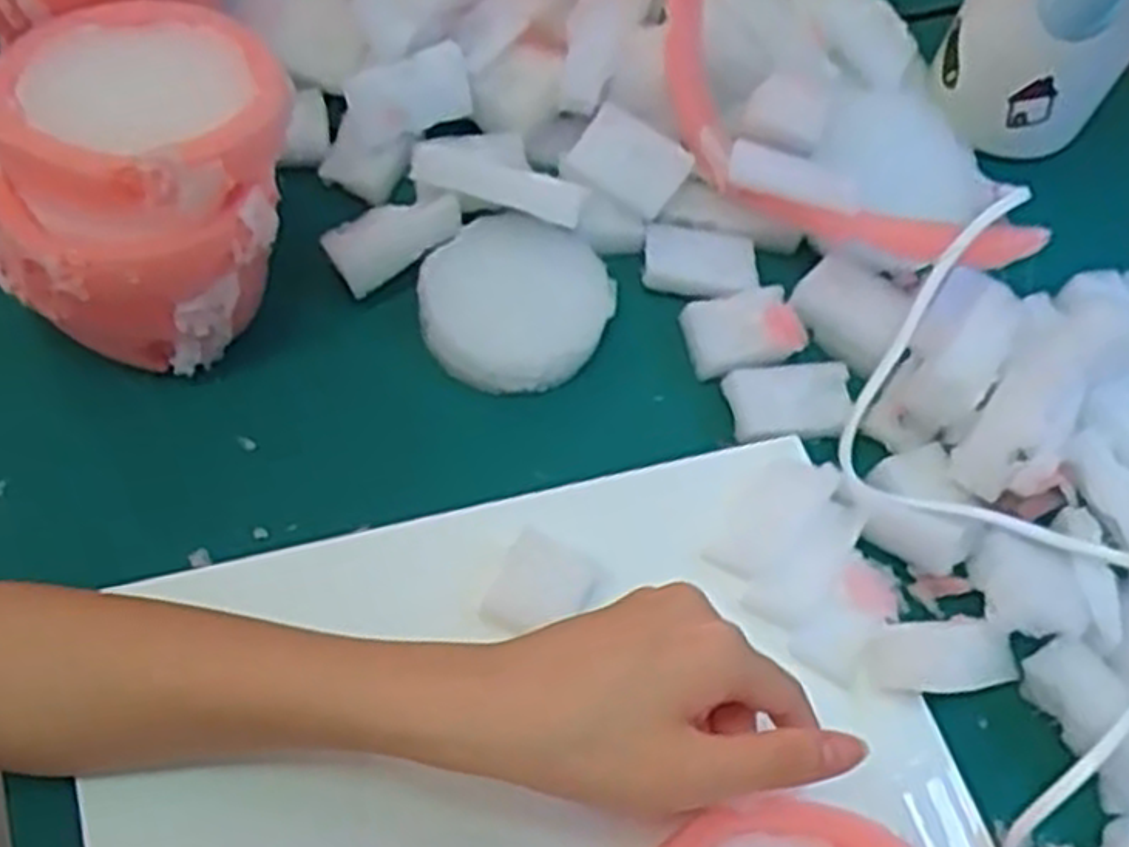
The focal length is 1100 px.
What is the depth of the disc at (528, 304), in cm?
46.2
